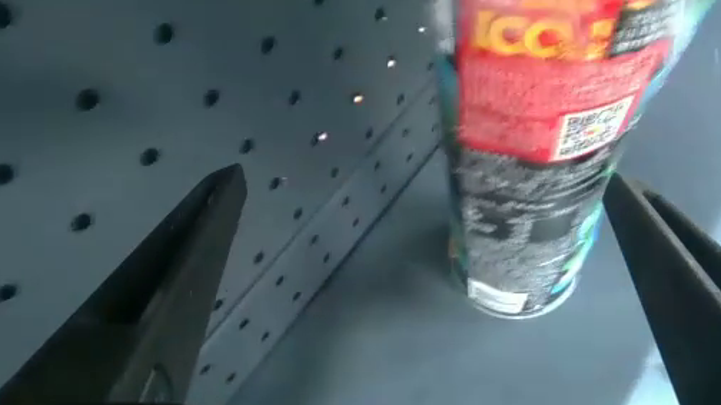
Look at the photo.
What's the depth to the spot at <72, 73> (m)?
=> 0.108 meters.
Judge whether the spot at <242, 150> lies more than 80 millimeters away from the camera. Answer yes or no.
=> Yes.
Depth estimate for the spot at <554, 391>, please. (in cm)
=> 20.4 centimeters.
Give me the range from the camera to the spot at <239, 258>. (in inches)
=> 7.4 inches.
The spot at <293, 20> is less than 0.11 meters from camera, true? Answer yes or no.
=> No.
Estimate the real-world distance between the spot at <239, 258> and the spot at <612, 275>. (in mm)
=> 181 millimeters.
